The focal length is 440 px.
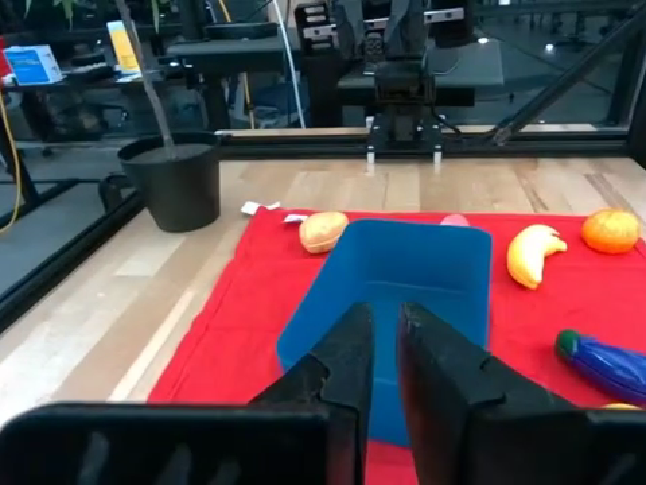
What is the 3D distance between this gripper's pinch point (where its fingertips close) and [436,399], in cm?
3.9

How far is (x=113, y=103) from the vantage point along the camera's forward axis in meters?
3.684

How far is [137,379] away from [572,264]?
407 millimetres

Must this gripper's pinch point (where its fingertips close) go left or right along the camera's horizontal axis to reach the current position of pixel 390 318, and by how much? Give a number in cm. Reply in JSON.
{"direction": "right", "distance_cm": 4.3}

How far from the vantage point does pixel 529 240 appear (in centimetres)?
41.3

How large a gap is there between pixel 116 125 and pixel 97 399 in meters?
3.921

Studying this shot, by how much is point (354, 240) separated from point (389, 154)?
0.346m

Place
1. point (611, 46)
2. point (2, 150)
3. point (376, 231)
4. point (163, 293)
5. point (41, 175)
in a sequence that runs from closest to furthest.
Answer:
1. point (376, 231)
2. point (163, 293)
3. point (611, 46)
4. point (2, 150)
5. point (41, 175)

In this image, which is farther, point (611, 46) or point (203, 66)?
point (203, 66)

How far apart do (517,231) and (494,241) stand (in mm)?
38

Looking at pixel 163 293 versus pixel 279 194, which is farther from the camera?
pixel 279 194

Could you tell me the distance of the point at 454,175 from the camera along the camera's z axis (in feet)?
2.082

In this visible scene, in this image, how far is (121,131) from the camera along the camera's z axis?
3.755 m

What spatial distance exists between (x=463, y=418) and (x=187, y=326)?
36.6 cm

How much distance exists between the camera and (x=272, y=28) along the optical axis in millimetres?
1062

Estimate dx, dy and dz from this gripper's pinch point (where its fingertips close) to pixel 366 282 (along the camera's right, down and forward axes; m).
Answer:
(0.027, 0.018, 0.314)

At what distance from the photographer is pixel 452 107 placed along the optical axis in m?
0.936

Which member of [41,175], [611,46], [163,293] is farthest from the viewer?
[41,175]

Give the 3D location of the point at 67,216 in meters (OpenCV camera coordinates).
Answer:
(-1.447, -0.149, 2.544)

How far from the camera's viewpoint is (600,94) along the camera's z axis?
9.682ft

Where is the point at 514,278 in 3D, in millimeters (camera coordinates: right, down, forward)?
(178, 33, 394)

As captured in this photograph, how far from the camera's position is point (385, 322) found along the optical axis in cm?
37.3

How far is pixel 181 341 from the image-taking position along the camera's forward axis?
1.230ft

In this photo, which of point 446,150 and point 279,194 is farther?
point 446,150

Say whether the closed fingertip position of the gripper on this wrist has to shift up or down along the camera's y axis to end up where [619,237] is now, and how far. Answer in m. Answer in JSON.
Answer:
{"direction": "up", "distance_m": 0.025}

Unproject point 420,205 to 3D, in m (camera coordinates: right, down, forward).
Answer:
(0.127, -0.048, 0.561)

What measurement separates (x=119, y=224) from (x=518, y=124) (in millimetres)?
588
